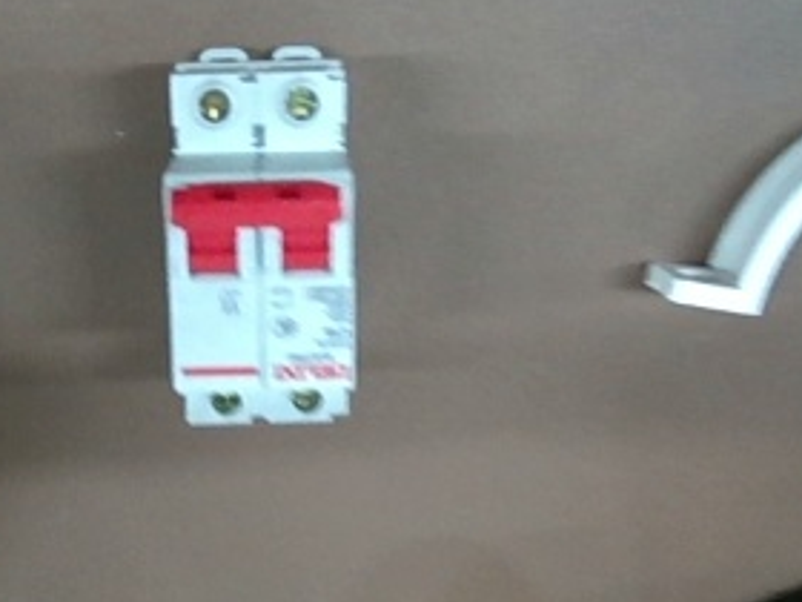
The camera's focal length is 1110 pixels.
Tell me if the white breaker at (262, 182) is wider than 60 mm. No.
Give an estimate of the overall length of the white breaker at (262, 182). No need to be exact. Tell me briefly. Along its longest axis, the white breaker at (262, 182) measures 77 mm.
